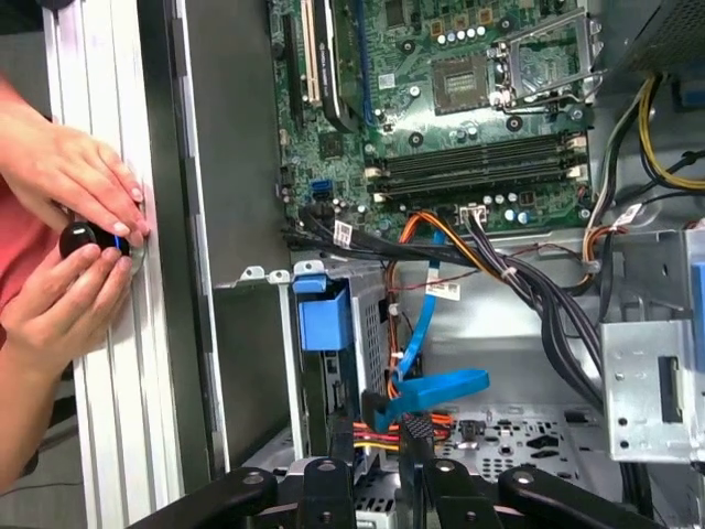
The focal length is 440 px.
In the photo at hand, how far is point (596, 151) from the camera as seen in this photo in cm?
32.3

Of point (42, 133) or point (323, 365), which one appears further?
point (42, 133)

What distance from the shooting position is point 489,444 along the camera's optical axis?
31.3cm

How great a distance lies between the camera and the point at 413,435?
142 millimetres

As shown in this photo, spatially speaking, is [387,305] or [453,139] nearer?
[387,305]

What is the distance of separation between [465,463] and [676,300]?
164 mm

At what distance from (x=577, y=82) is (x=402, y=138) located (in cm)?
13.3

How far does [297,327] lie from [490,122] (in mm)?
222

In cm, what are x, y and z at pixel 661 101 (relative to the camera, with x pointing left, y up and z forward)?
(-22.5, 12.1, 31.2)

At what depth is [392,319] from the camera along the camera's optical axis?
31.0 cm

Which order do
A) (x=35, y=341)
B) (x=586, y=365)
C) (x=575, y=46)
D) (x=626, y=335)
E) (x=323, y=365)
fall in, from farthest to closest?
1. (x=35, y=341)
2. (x=575, y=46)
3. (x=586, y=365)
4. (x=323, y=365)
5. (x=626, y=335)

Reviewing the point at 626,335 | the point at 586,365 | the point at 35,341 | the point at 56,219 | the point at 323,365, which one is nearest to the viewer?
the point at 626,335

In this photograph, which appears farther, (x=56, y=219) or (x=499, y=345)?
(x=56, y=219)

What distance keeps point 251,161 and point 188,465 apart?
209 mm

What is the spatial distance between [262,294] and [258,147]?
0.117m

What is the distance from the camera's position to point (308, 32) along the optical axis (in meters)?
0.374

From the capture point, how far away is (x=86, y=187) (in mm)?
420

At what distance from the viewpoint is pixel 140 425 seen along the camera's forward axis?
1.566ft

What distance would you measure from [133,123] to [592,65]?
431 millimetres

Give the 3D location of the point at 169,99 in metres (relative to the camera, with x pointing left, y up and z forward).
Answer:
(0.099, 0.093, 0.238)

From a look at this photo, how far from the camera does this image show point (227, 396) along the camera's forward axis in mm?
272

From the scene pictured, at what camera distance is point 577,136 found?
307 mm

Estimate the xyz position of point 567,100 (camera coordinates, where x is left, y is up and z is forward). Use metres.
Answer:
(-0.161, 0.124, 0.319)
